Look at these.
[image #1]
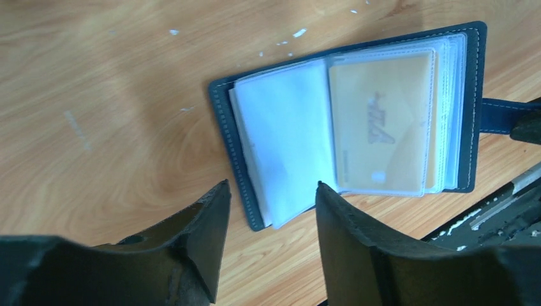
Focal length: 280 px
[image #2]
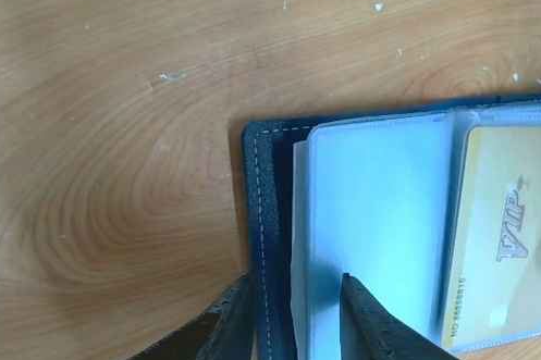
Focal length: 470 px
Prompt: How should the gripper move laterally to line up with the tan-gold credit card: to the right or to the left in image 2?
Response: right

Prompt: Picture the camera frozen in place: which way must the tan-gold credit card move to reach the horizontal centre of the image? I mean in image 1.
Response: left

